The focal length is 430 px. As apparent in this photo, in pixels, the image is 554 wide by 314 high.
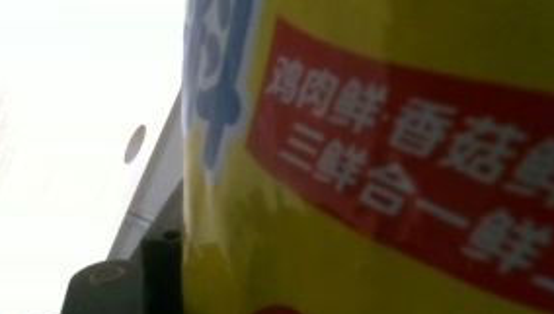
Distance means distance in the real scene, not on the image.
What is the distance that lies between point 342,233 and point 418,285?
0.012m

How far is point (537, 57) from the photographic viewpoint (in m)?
0.046

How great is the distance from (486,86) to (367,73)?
14 millimetres

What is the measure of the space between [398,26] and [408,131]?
13 millimetres

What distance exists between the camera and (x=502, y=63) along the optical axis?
4.7 centimetres

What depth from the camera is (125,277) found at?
0.084 m

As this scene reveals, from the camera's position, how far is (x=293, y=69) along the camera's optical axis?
58mm

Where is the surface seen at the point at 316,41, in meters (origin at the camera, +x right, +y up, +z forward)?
(0.005, 0.015, 0.056)

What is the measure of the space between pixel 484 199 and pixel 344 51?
2.5cm

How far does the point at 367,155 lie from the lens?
0.178ft

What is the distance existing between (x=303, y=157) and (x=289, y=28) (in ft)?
0.058

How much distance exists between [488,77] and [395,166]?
0.015 meters

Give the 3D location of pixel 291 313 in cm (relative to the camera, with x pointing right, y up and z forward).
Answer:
(0.2, -2.4, 6.3)

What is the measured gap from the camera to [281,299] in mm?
64

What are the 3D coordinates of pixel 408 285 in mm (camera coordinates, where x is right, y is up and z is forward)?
(17, -17, 55)

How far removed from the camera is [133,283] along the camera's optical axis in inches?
3.22

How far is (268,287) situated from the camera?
0.065 metres

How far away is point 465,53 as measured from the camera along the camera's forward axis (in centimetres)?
4.8
